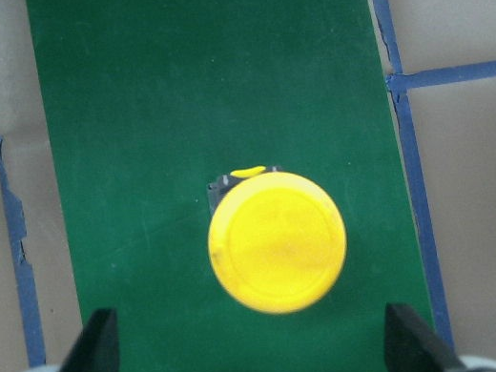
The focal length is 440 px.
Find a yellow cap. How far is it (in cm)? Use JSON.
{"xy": [276, 228], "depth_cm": 17.2}
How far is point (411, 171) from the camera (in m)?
0.274
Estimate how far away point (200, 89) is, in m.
0.196
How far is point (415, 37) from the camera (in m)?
0.278
